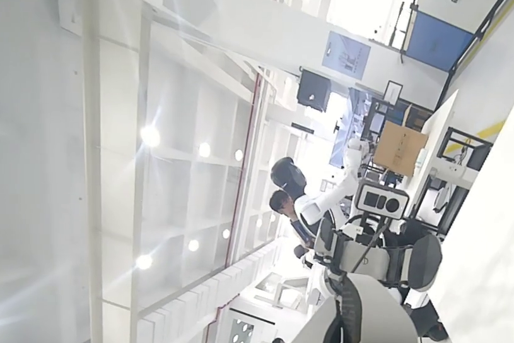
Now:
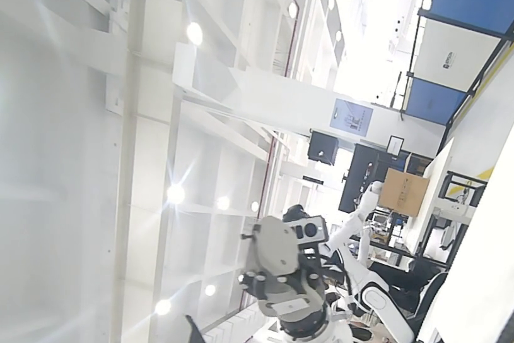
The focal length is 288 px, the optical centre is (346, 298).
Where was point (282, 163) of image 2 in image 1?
[268, 106]
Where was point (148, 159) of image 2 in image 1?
[117, 93]
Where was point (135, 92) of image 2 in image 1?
[96, 8]
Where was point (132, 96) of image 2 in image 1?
[93, 13]
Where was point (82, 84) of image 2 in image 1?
out of view
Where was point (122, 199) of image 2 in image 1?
[90, 139]
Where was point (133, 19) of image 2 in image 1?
out of view
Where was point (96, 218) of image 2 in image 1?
[62, 160]
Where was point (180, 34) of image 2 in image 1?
out of view
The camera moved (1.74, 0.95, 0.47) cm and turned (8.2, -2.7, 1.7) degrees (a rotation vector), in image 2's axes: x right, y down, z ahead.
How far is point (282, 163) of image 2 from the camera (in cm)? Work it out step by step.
In image 1: (268, 106)
Lens distortion: small
Without the rotation = (268, 106) rotated by (-8.2, 2.7, -1.7) degrees = (283, 164)
Disparity in x = 283 − 282 = 1 px, too small to triangulate
Estimated depth ≈ 540.9 cm
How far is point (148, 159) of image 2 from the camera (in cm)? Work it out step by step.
In image 1: (117, 93)
Lens distortion: too large to triangulate
Estimated depth ≈ 319.6 cm
